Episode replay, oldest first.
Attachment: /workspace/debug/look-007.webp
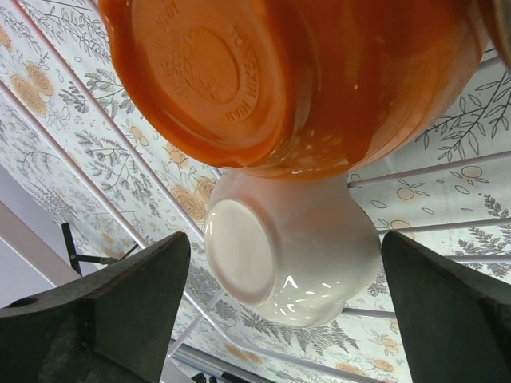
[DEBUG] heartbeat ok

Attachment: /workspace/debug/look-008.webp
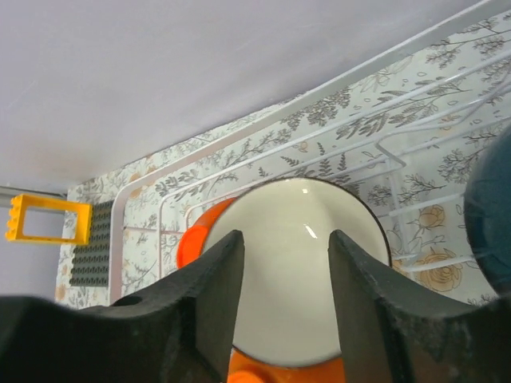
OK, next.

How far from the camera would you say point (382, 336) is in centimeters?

6.6 cm

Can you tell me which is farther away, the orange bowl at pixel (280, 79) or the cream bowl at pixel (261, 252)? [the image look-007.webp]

The cream bowl

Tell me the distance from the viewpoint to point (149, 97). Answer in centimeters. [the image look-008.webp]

36.4 cm

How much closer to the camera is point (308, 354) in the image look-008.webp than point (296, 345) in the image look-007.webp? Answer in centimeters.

19.8 cm

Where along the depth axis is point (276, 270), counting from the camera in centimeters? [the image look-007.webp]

14.2 cm

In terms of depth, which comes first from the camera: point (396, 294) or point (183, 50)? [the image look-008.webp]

Point (396, 294)

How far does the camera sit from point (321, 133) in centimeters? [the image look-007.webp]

8.5 cm

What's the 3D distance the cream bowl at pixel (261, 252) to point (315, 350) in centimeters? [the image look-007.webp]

25.5 cm

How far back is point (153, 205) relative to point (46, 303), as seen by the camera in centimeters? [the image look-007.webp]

26.2 cm

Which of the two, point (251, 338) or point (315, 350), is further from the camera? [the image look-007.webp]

Point (251, 338)

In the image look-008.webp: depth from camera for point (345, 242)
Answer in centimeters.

12.3 cm

